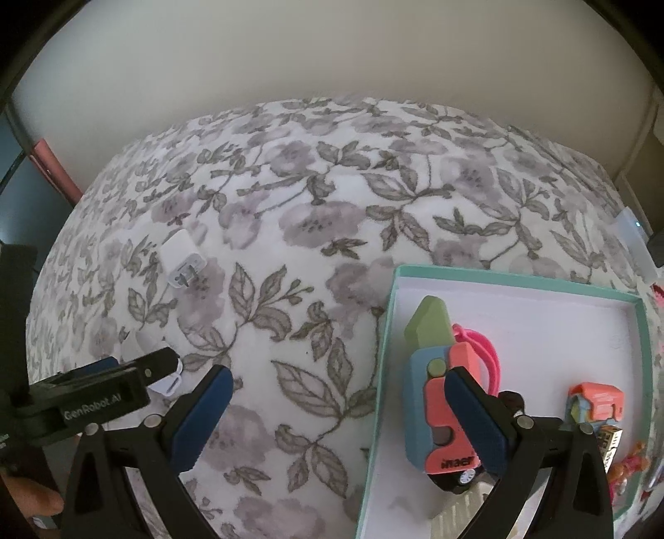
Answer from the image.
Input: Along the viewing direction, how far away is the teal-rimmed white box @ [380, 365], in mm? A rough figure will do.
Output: 143 mm.
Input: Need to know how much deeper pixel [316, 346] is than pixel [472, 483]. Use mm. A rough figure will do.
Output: 81 mm.
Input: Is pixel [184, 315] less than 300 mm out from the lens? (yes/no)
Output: Yes.
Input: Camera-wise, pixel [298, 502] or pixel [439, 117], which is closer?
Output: Pixel [298, 502].
